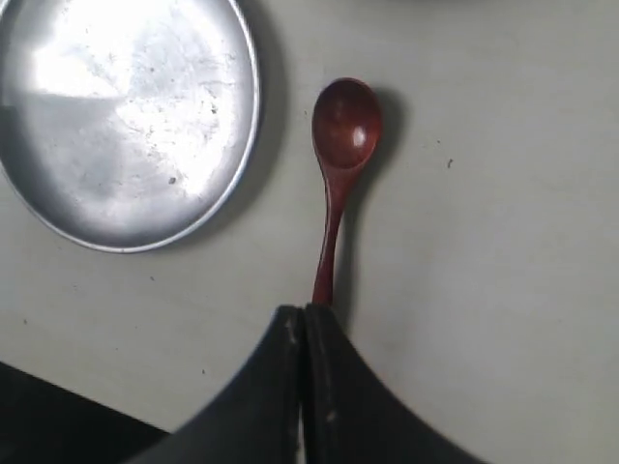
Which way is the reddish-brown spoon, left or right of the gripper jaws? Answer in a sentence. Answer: To line up with the reddish-brown spoon, the gripper must shift right.
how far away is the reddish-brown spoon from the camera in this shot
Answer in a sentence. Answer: The reddish-brown spoon lies at roughly 0.263 m from the camera.
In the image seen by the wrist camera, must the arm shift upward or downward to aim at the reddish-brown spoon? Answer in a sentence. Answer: As shown by the wrist cam, the gripper reaches the reddish-brown spoon in aim by moving up.
